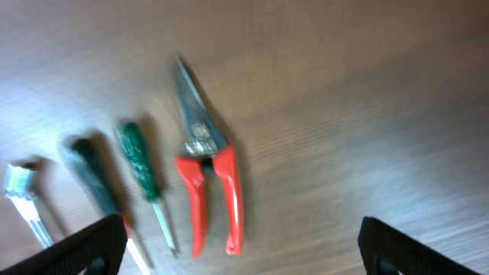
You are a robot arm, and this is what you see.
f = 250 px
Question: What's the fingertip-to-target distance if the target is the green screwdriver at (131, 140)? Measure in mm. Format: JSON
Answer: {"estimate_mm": 139}

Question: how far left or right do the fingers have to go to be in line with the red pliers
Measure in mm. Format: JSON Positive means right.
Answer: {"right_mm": -29}

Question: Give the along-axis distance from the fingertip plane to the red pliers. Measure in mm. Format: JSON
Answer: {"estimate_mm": 108}

